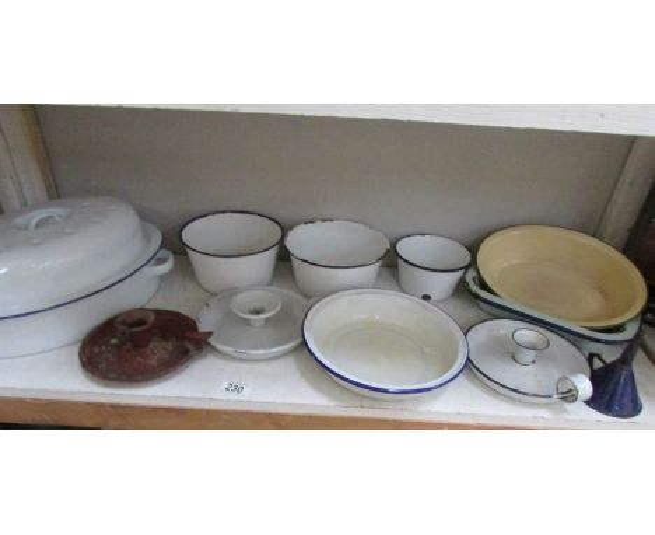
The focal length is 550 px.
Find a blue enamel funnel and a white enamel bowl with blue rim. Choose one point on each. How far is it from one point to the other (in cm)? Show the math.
Blue enamel funnel: pixel (616, 384), depth: about 71.8 cm
White enamel bowl with blue rim: pixel (385, 343), depth: about 81.4 cm
Gap across the image: about 29.5 cm
Depth gap = 81.4 - 71.8 = 9.6 cm
Total distance = sqrt(gap across the image^2 + depth gap^2) = sqrt(29.5^2 + 9.6^2) = 31.0 cm
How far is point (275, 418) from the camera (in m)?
0.706
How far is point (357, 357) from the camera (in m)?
0.792
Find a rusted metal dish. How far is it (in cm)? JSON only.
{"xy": [142, 345], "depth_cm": 75.0}
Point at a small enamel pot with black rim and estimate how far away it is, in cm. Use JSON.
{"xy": [335, 255], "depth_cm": 93.2}
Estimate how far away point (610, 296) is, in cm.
87.3
